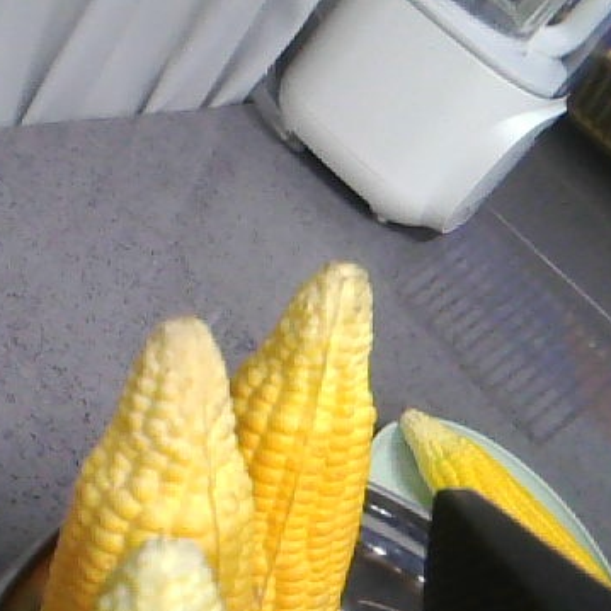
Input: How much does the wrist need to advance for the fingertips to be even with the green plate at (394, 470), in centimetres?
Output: I'd say 33.4 cm.
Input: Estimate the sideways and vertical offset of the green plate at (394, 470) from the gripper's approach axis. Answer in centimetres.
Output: It's 12.0 cm right and 18.2 cm down.
